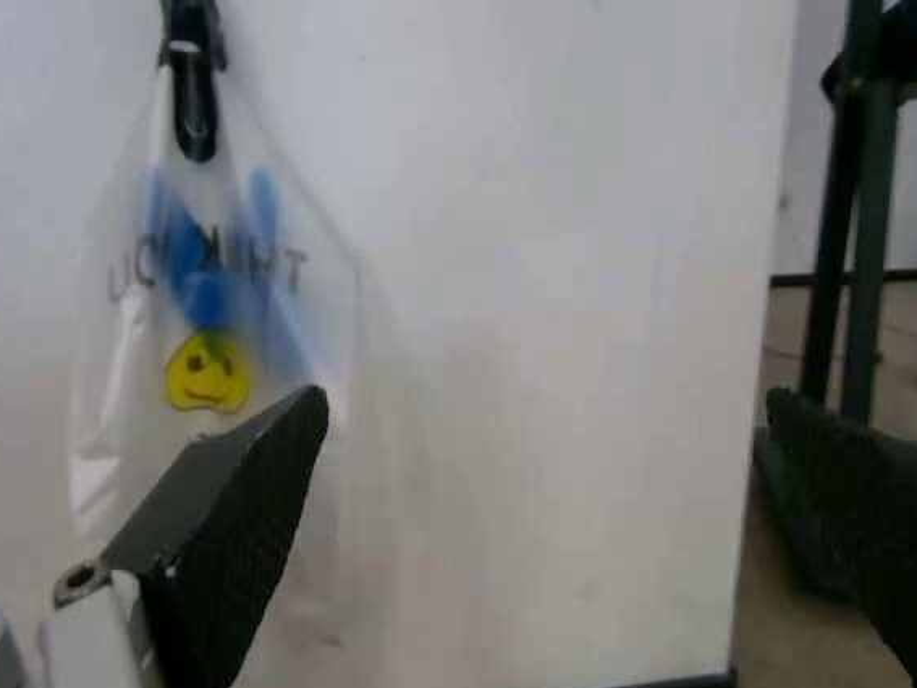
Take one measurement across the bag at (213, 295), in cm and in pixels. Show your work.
Real size ≈ 24.0 cm
Opposite edges: (77, 287), (357, 304)
Size in the image = sqrt((357 - 77)^2 + (304 - 287)^2) = 281 px
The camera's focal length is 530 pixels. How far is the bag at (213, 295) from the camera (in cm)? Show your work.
Depth = focal length * real size / size in the image = 530 * 24.0 / 281 = 45.3 cm
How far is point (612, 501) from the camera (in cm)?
56.4
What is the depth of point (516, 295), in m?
0.50
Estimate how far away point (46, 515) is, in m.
0.49
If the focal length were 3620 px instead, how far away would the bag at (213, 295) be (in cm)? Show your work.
Depth = focal length * real size / size in the image = 3620 * 24.0 / 281 = 309.2 cm
